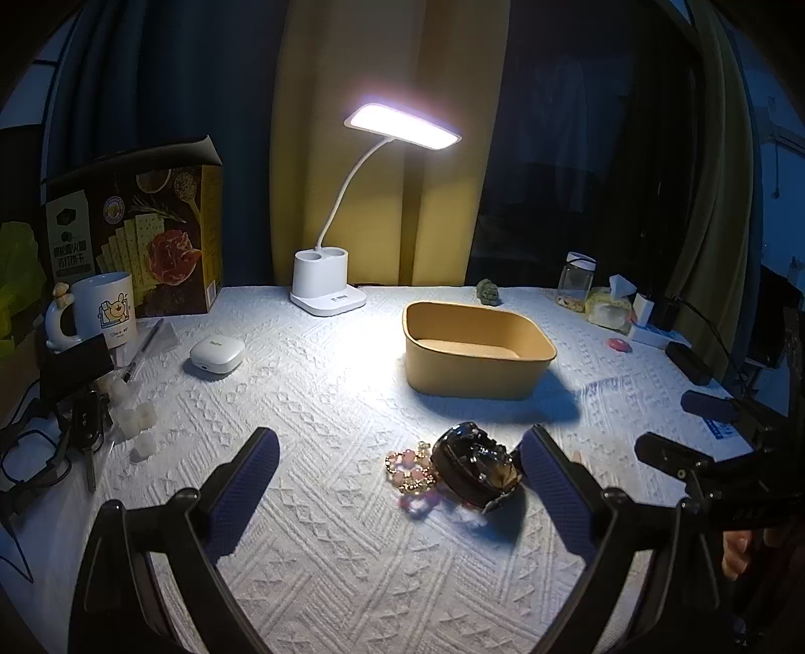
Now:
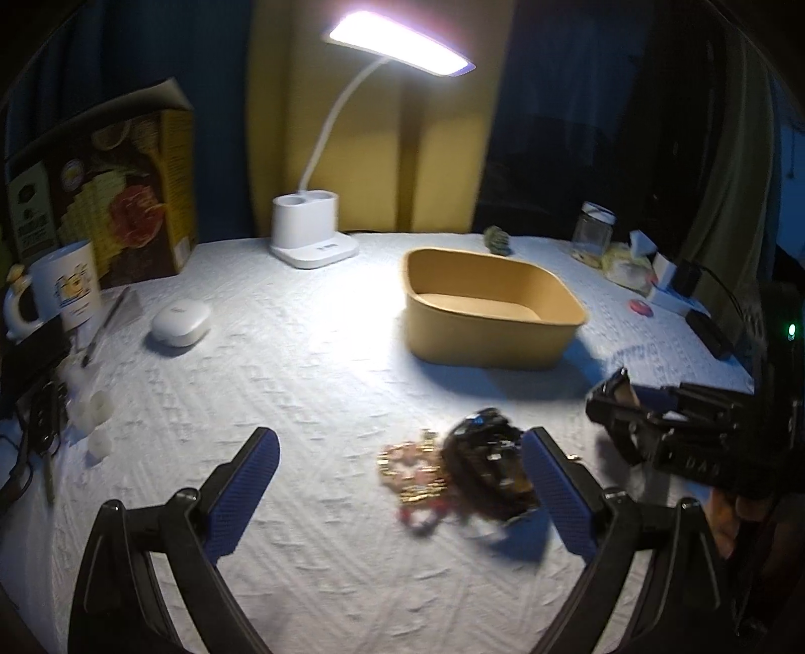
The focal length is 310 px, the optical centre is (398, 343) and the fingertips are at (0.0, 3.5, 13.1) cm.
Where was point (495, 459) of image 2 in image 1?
[475, 461]
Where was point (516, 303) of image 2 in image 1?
[499, 345]
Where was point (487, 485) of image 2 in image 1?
[467, 477]
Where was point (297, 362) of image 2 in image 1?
[318, 391]
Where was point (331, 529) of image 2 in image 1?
[346, 512]
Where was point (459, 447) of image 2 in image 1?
[445, 449]
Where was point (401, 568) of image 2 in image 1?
[400, 542]
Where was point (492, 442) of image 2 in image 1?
[472, 448]
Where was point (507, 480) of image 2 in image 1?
[483, 476]
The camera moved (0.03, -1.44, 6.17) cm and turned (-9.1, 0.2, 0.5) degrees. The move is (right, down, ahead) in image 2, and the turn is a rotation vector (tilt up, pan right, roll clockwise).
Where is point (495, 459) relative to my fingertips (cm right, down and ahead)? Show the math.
Match in image 1: (475, 461)
Lens distortion: small
With the camera's turn undone = (475, 461) rotated by (9.1, -0.2, -0.5) degrees = (471, 407)
Disparity in y = 407 - 459 = -52 px
Pixels from centre = 407 - 343 = 64 px
Depth = (focal length * move down - pixels from centre * move ahead) / disparity = (310 * (-1.44) - 64 * 6.17) / (-52) = (-446.4 - 394.88) / (-52) = -841.28 / (-52) = 16.2 cm
Right of the camera: about 5.6 cm
Down from the camera: about 6.7 cm
Offset = (right, down, depth) - fingertips = (5.6, 6.7, 16.2) - (0.0, 3.5, 13.1) = (5.6, 3.2, 3.1) cm
Would the fingertips close on that exact spot? no
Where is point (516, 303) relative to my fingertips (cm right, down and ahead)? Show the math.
Match in image 1: (499, 345)
Lens distortion: too large to triangulate
Depth by eye: about 32.3 cm
Right of the camera: about 13.2 cm
Down from the camera: about -4.4 cm
Offset = (right, down, depth) - fingertips = (13.2, -4.4, 32.3) - (0.0, 3.5, 13.1) = (13.2, -7.9, 19.2) cm
Would the fingertips close on that exact spot? no
